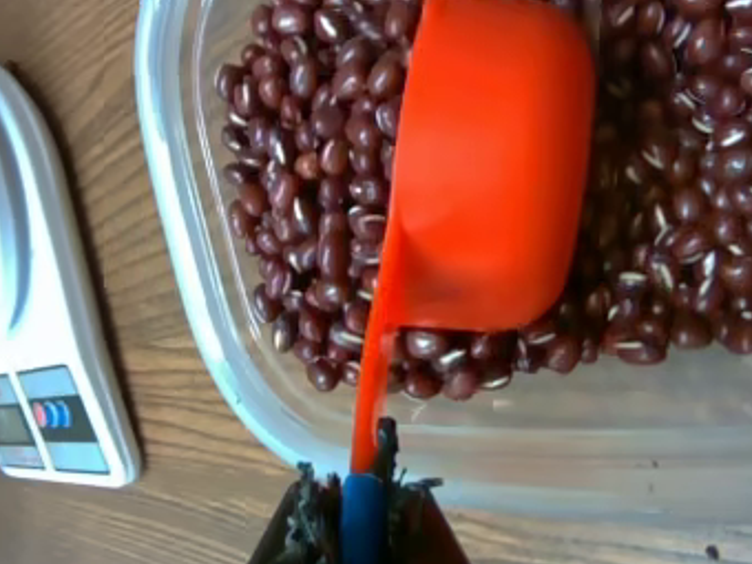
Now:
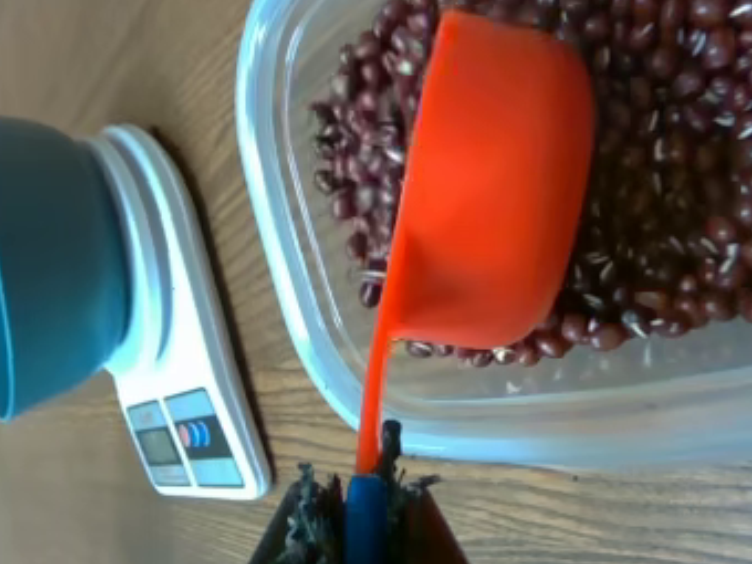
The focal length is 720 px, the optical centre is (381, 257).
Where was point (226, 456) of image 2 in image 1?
[90, 440]
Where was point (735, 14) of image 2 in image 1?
[731, 6]
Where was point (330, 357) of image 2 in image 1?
[240, 362]
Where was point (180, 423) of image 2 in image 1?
[35, 401]
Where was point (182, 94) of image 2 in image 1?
[49, 26]
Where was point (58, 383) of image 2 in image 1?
out of view
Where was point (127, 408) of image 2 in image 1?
out of view
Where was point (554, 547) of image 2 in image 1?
hidden
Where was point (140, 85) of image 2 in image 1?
out of view
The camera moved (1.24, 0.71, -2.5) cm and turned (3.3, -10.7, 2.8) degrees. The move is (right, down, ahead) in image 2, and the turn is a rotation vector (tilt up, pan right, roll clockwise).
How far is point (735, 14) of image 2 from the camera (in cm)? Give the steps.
In image 1: (731, 6)
Lens distortion: small
Without the rotation = (731, 6) rotated by (-3.3, 10.7, -2.8) degrees = (893, 4)
Shift in x = 893 − 735 = 158 px
Pixels from centre = 893 − 381 = 512 px
Depth = (focal length × move right − pixels from centre × move ahead) ÷ shift = (720 × 1.24 − 512 × (-2.5)) ÷ 158 = (892.8 − (-1280)) ÷ 158 = 2172.8 ÷ 158 = 13.8 cm
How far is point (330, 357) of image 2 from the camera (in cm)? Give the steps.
In image 1: (240, 362)
Lens distortion: small
Without the rotation = (240, 362) rotated by (-3.3, 10.7, -2.8) degrees = (382, 406)
Shift in x = 382 − 330 = 52 px
Pixels from centre = 382 − 381 = 1 px
Depth = (focal length × move right − pixels from centre × move ahead) ÷ shift = (720 × 1.24 − 1 × (-2.5)) ÷ 52 = (892.8 − (-2.5)) ÷ 52 = 895.3 ÷ 52 = 17.2 cm
